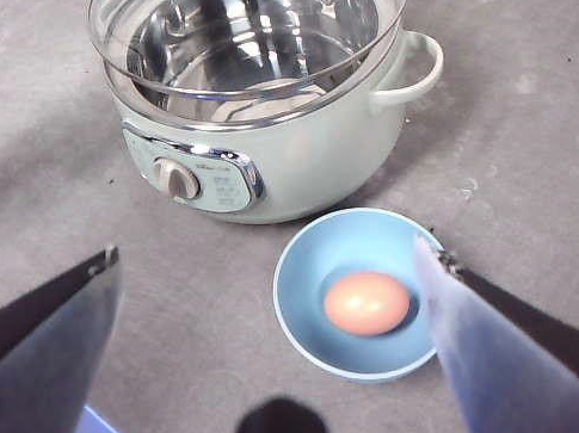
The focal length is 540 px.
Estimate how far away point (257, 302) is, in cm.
41.7
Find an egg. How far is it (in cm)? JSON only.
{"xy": [368, 303], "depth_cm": 36.6}
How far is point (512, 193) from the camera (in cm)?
44.0
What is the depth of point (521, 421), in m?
0.090
